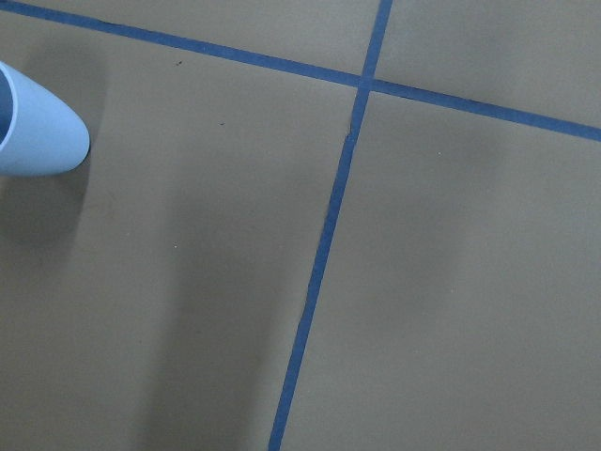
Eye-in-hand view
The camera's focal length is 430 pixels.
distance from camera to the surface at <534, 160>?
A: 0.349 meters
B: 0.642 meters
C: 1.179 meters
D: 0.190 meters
A
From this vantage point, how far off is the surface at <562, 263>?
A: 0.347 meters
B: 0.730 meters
A
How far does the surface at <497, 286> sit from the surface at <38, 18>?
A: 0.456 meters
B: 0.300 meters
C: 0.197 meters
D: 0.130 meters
A
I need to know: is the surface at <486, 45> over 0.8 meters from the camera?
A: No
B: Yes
A
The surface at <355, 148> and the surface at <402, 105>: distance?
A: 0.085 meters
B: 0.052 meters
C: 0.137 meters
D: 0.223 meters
B
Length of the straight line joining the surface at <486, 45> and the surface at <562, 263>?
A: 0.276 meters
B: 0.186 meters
B
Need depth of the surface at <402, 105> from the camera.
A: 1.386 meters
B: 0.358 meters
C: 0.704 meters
B
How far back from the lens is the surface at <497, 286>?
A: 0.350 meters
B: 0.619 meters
A
